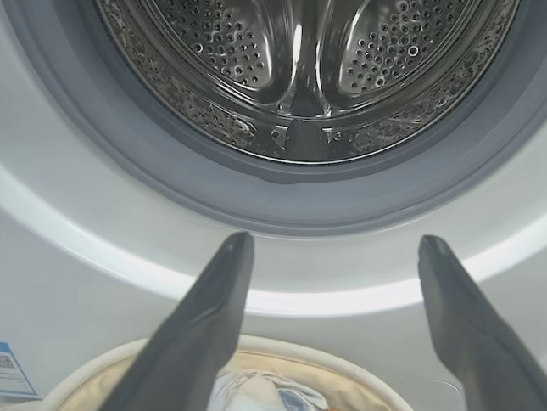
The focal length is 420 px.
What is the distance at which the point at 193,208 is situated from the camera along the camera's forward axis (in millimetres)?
320

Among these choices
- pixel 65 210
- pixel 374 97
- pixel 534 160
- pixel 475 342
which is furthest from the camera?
pixel 374 97

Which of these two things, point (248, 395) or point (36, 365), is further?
point (36, 365)

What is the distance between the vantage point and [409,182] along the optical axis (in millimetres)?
300

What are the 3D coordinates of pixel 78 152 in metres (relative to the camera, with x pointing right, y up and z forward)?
(-0.126, 0.035, 0.297)

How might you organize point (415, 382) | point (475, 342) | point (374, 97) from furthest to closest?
point (374, 97)
point (415, 382)
point (475, 342)

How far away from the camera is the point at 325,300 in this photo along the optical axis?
14.51 inches

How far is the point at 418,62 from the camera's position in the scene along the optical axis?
55.5 centimetres

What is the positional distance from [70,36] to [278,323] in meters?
0.260

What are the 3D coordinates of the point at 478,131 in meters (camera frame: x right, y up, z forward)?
(0.140, 0.051, 0.270)

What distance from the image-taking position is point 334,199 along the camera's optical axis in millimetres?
322

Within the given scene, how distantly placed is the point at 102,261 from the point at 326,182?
0.592 feet

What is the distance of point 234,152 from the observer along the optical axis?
36.3 cm

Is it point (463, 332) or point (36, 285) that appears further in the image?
point (36, 285)

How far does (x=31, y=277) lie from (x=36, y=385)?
0.175 metres

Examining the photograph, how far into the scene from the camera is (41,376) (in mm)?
451

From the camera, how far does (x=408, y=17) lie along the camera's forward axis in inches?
20.67

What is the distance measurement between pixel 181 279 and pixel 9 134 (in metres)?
0.157

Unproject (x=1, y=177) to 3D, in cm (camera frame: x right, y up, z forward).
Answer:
(-17.9, 1.9, 30.7)

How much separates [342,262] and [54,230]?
215 mm

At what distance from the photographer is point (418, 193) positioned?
0.972ft

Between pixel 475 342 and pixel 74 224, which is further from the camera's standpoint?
pixel 74 224

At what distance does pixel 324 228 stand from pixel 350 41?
0.341 m
